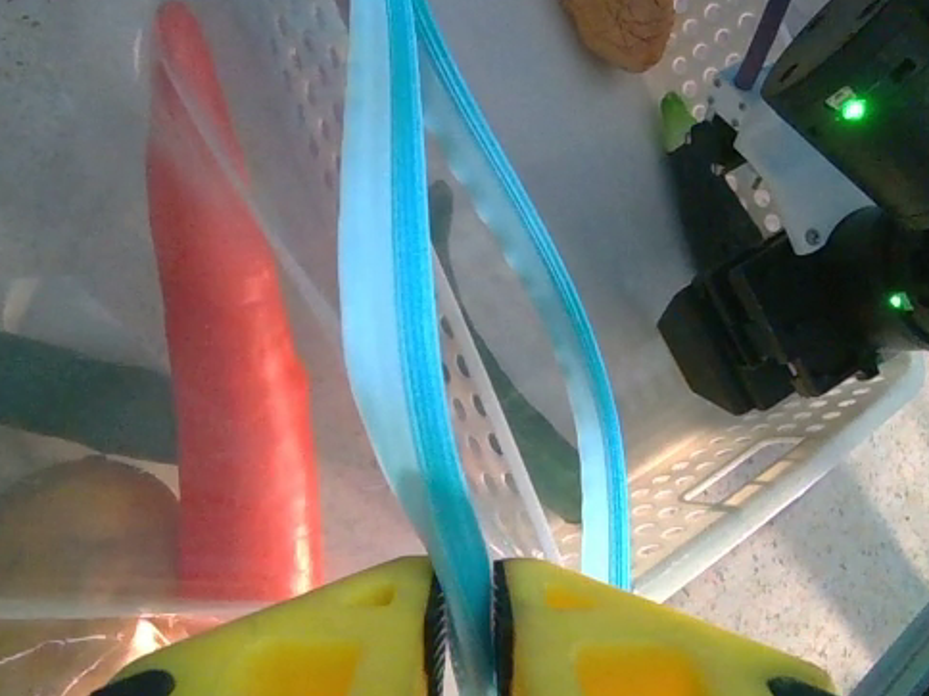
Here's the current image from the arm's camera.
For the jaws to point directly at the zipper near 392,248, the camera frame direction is up.
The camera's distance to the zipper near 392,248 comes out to 8.9 centimeters.
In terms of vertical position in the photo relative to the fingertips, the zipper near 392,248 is further up.
